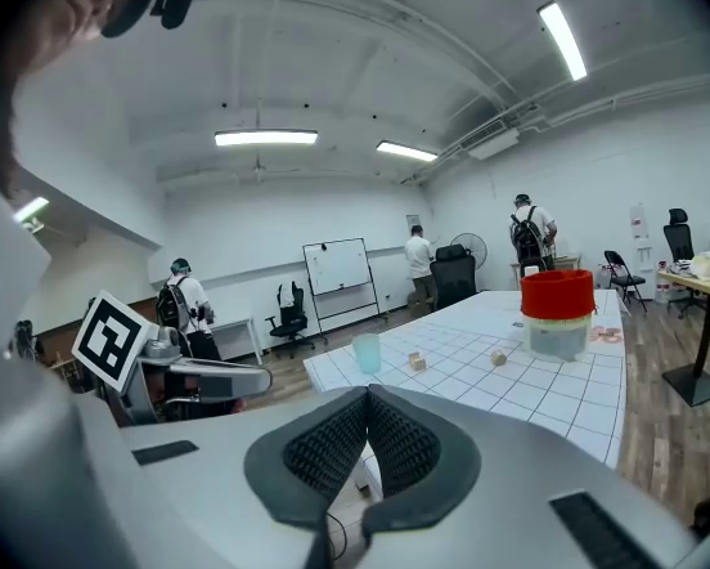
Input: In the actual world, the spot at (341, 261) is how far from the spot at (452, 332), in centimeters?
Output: 309.6
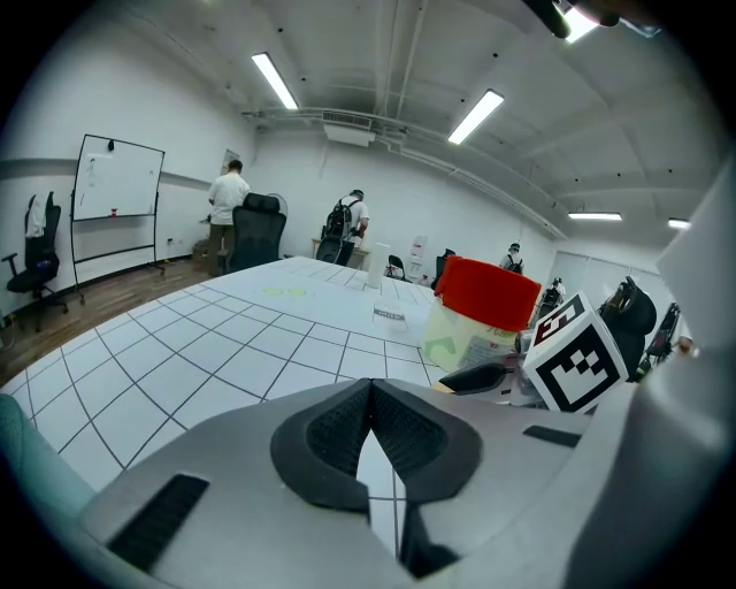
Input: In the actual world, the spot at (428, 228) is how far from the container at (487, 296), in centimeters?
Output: 372.9
